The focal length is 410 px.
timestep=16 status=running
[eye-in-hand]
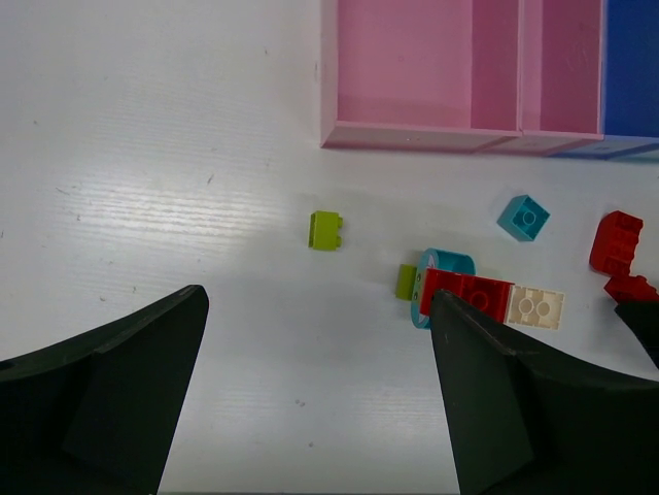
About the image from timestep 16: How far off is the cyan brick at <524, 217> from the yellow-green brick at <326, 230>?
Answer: The vector from the yellow-green brick at <326, 230> to the cyan brick at <524, 217> has a length of 19.0 cm.
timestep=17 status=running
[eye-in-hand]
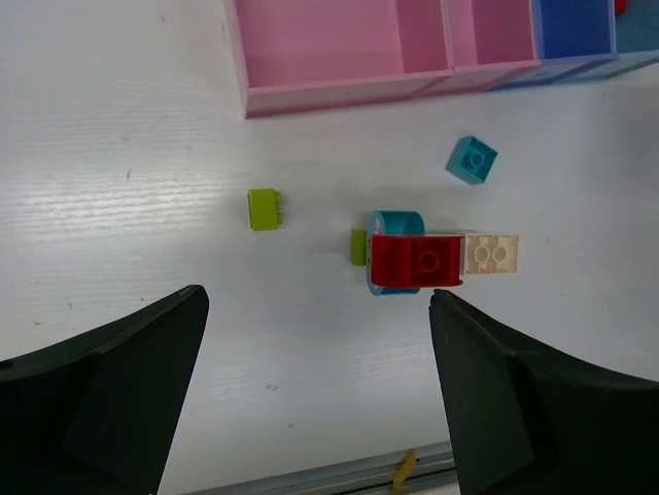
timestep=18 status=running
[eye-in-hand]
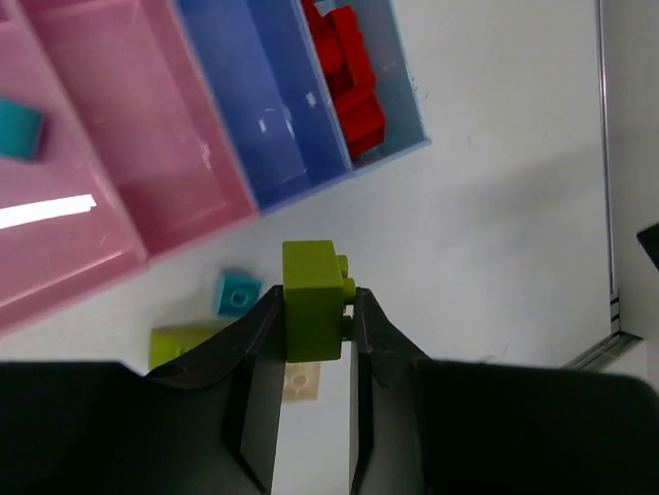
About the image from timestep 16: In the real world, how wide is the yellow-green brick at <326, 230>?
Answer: The yellow-green brick at <326, 230> is approximately 2.4 cm in width.
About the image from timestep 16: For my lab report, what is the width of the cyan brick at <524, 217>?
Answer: To grasp the cyan brick at <524, 217>, the gripper must open about 3.8 cm.
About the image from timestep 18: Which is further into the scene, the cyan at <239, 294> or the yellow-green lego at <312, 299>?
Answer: Of the two, the cyan at <239, 294> and the yellow-green lego at <312, 299>, the farther is the cyan.
